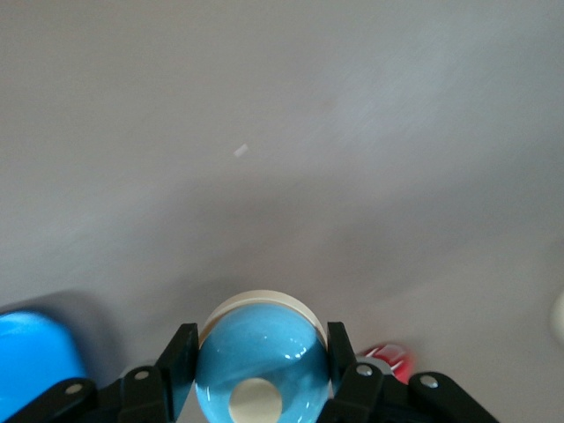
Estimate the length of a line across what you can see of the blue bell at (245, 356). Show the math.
Real size ≈ 5.2 cm
Edge pixels: (198, 356), (327, 356)
Size in pixels = 327 - 198 = 129 px
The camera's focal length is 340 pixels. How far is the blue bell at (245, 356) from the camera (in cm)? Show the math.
Depth = focal length * real size / size in pixels = 340 * 5.2 / 129 = 13.7 cm
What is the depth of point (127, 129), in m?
0.25
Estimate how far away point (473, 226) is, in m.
0.25
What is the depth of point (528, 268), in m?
0.25
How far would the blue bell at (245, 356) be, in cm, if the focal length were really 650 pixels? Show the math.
Depth = focal length * real size / size in pixels = 650 * 5.2 / 129 = 26.2 cm
